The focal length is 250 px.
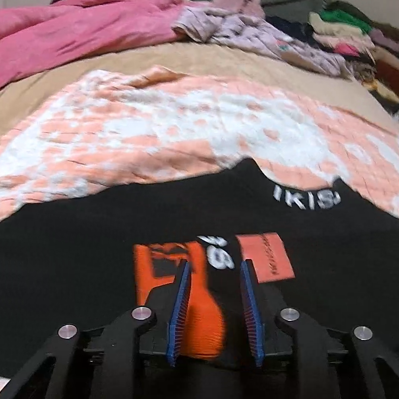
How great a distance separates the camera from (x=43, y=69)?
484 millimetres

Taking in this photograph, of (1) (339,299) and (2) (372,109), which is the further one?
(2) (372,109)

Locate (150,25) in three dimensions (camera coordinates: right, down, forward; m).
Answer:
(-0.165, -0.560, 0.634)

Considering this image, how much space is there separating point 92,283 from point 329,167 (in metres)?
0.329

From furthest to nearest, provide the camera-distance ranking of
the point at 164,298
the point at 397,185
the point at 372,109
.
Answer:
the point at 372,109 > the point at 397,185 > the point at 164,298

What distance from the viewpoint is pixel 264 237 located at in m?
0.205

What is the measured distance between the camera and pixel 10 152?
0.250 meters

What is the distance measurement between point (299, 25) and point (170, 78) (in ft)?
5.105

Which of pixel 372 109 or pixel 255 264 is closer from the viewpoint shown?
pixel 255 264

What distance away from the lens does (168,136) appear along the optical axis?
309 mm

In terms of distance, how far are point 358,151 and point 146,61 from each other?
528 millimetres

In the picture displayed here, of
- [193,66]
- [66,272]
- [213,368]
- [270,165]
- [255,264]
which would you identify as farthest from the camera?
[193,66]

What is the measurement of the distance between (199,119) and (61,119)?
0.213m

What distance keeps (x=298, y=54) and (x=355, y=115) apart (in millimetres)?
342

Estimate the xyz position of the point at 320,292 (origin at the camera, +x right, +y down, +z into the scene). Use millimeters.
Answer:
(101, 78, 178)

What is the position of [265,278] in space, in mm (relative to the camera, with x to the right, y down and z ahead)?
(52, 62, 181)

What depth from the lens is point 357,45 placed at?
107.5cm

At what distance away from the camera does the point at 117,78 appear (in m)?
0.412

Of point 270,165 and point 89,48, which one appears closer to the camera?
point 270,165

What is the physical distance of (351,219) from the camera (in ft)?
0.786

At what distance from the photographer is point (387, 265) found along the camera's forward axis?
20.3cm

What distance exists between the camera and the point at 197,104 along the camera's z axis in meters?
0.369

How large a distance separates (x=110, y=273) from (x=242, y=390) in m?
0.123
